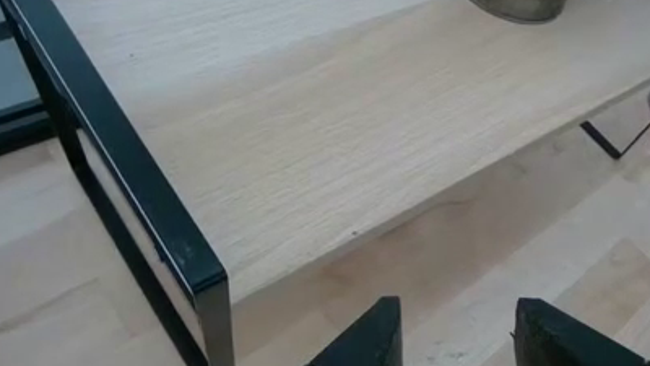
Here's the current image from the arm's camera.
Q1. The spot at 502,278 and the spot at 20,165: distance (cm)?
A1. The distance is about 34.3 cm.

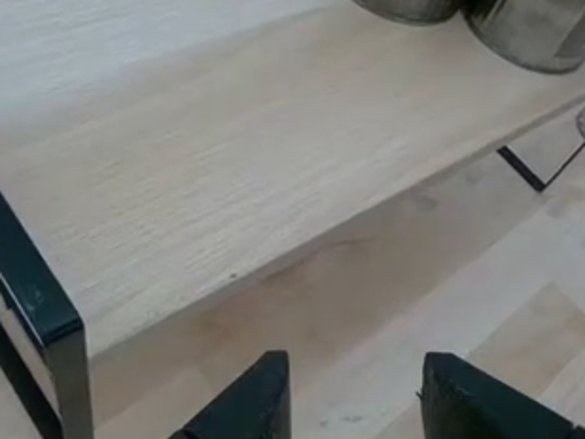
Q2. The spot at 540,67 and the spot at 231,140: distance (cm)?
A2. The distance is about 17.7 cm.

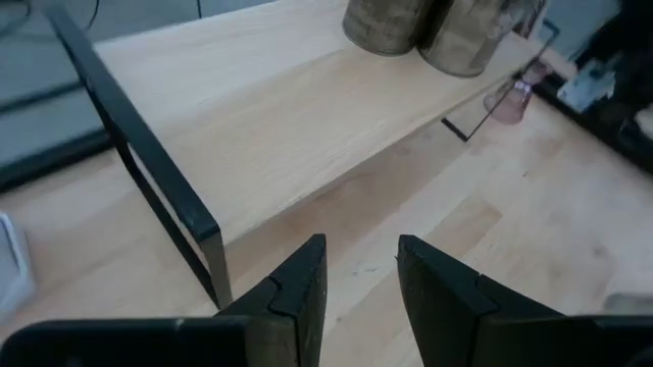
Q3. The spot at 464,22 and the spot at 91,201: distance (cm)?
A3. The distance is about 39.5 cm.

